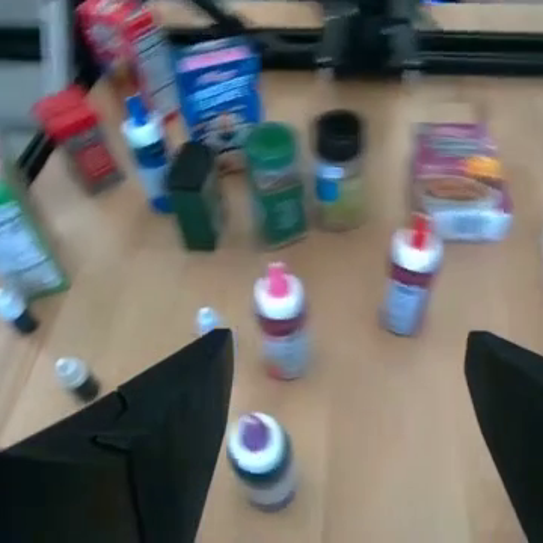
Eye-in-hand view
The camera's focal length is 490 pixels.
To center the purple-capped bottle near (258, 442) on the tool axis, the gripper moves 3.6 cm to the left and 11.3 cm down.
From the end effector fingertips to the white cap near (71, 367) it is 29.5 cm.
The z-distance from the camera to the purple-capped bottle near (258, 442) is 24.7 cm.
